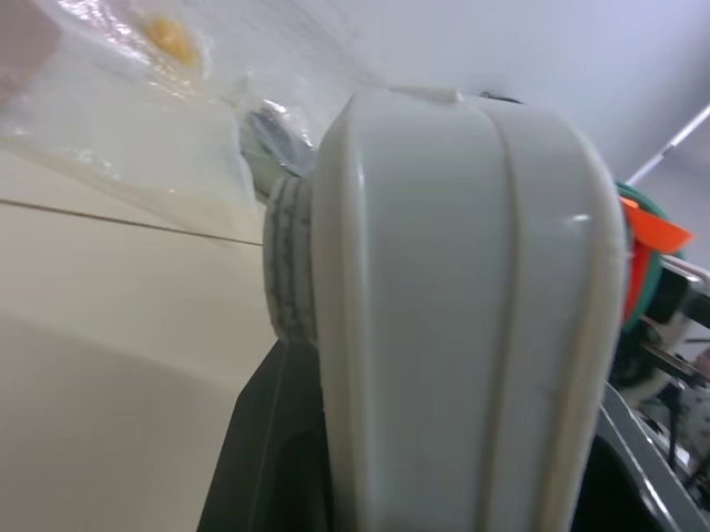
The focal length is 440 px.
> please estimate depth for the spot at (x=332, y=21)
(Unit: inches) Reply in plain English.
Measured from the camera, the spot at (x=332, y=21) is 30.5 inches away.
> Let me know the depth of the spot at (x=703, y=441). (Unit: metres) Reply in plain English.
In camera coordinates, the spot at (x=703, y=441) has a depth of 0.343 metres.
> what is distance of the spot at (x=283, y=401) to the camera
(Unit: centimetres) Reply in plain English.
The spot at (x=283, y=401) lies at roughly 6.3 centimetres from the camera.
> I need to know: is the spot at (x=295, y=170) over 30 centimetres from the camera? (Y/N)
Y
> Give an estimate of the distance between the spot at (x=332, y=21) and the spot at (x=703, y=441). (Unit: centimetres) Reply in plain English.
A straight line from the spot at (x=332, y=21) to the spot at (x=703, y=441) would be 78.8 centimetres long.
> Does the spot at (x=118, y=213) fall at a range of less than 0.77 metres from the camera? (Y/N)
Y
